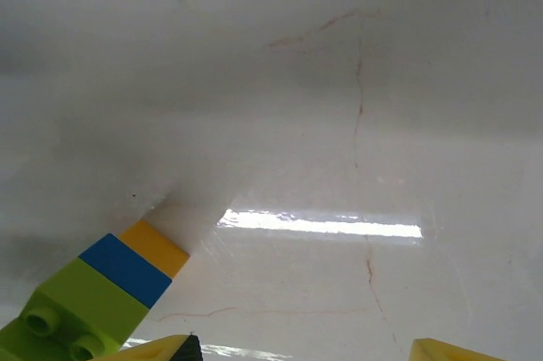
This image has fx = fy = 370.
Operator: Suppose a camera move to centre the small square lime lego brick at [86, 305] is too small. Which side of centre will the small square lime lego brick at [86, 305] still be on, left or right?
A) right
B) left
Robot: B) left
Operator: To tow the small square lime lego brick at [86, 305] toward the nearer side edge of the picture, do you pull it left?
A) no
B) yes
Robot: B) yes
